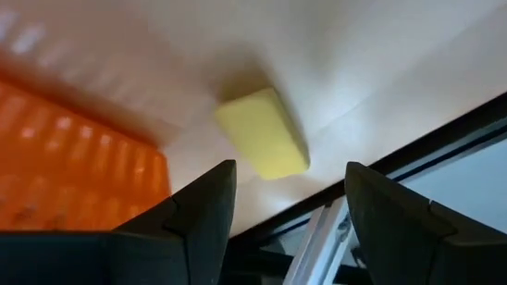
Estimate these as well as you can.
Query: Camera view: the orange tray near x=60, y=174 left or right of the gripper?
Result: left
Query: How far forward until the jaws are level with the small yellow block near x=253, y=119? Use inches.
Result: 0.3 inches
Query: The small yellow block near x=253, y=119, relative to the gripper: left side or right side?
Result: left
